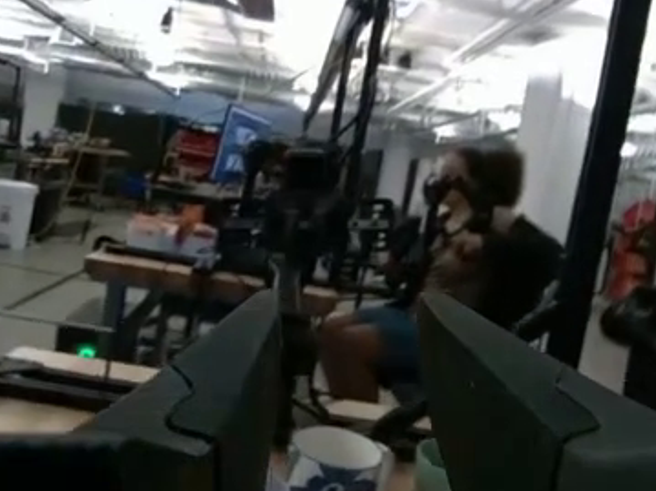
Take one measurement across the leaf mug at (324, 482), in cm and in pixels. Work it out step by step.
True size ≈ 8.0 cm
Edges: (289, 482), (380, 482)
Size in pixels = 380 − 289 = 91 px
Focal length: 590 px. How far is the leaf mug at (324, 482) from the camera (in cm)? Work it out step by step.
Distance from the camera = focal length × true size / size in pixels = 590 × 8.0 / 91 = 51.9 cm
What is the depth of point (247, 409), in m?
0.067
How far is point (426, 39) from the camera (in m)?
4.748
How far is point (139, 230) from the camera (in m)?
2.299
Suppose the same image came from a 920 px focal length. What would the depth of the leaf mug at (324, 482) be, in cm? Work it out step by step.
Distance from the camera = focal length × true size / size in pixels = 920 × 8.0 / 91 = 80.9 cm
